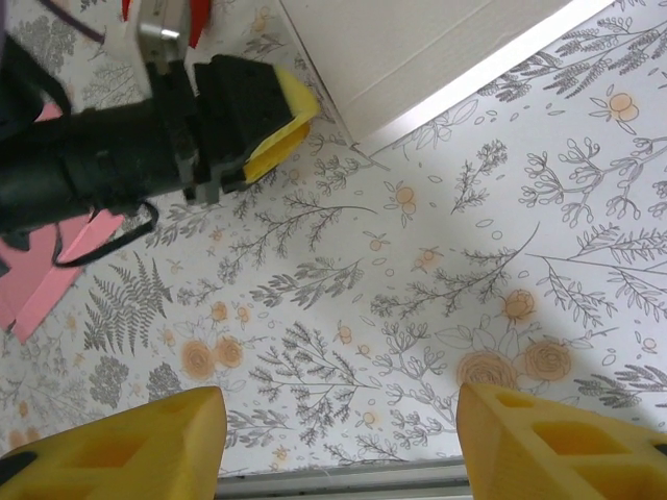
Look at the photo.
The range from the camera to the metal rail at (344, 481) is 331 mm.
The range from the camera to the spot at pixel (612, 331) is 246 mm.
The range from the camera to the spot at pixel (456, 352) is 286 mm.
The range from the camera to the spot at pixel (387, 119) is 266 mm.
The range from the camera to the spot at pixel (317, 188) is 324 mm.
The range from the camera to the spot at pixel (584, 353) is 253 mm.
